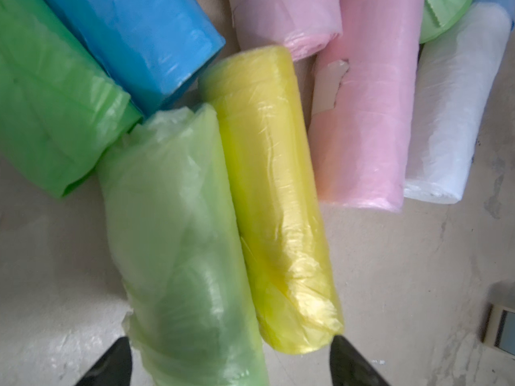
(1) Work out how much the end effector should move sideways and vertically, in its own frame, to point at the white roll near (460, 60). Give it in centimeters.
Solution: 14.6 to the right / 8.2 up
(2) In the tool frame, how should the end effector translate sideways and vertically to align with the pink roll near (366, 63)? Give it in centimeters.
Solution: 6.6 to the right / 8.2 up
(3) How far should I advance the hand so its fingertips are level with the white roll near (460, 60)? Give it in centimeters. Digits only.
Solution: 12.7
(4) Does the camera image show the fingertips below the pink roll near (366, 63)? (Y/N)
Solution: Y
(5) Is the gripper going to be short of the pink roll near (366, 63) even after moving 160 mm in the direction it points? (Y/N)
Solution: N
